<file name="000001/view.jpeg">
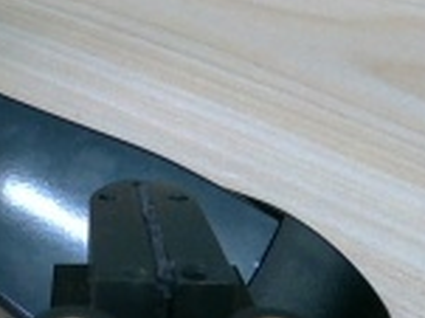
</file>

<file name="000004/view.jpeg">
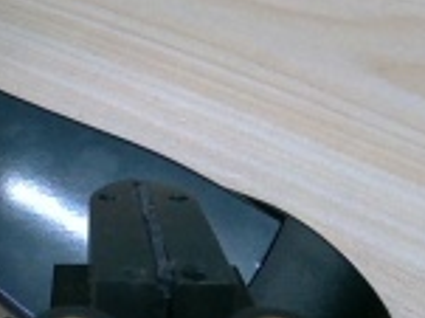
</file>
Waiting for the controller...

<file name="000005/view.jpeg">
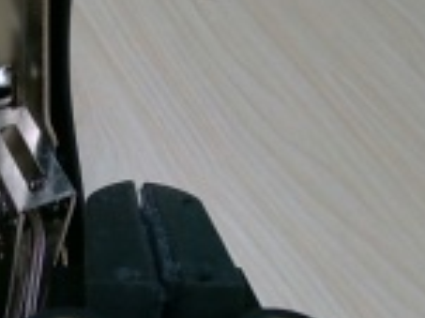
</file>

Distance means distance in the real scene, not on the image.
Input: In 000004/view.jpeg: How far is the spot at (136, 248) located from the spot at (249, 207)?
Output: approx. 0.044 metres
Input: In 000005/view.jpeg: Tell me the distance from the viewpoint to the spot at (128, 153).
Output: approx. 0.334 metres
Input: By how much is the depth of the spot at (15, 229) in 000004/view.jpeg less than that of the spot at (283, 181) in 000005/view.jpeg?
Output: 0.236 metres
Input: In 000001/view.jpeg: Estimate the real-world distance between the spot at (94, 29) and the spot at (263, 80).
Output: approx. 0.054 metres
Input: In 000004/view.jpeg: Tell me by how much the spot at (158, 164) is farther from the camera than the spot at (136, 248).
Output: approx. 0.033 metres
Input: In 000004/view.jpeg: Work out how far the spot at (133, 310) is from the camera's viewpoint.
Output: approx. 0.074 metres
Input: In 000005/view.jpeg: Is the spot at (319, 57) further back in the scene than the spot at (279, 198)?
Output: yes
